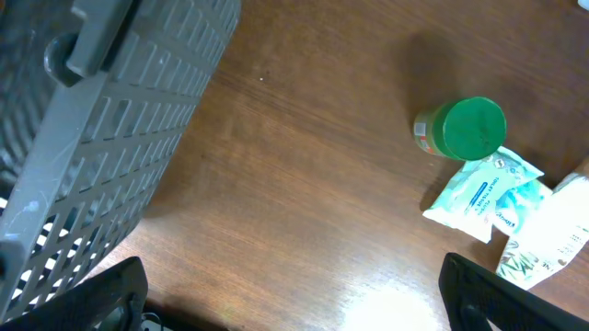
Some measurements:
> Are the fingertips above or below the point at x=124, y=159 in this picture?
In the picture, the fingertips are below the point at x=124, y=159.
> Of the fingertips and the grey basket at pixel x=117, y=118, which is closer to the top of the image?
The grey basket at pixel x=117, y=118 is nearer the top of the image than the fingertips.
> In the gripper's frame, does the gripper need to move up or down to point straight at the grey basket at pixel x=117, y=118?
It's up in the gripper's frame.
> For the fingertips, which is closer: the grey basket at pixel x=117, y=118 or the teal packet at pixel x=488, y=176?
The grey basket, it's closer.
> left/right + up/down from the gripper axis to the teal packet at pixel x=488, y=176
It's 8.9 inches to the right and 3.6 inches down in the gripper's frame.
